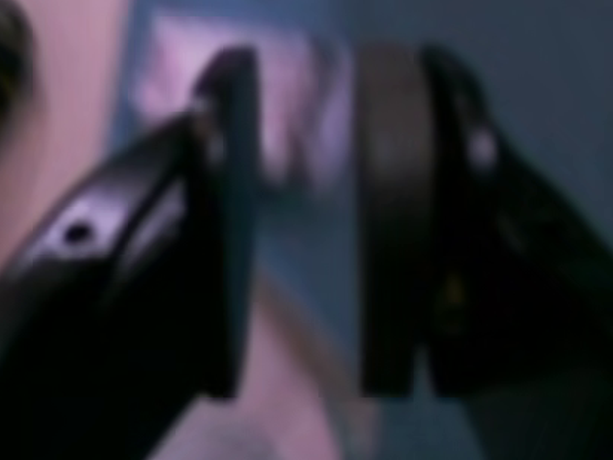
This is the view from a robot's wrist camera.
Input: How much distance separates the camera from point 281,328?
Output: 31.3 cm.
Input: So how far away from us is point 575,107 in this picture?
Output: 25.6 cm.
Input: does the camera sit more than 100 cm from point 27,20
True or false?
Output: False.
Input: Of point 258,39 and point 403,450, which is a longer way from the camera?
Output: Point 258,39.
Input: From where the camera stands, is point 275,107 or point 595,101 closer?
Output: Point 595,101.
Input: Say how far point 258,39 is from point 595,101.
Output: 17.3 cm.
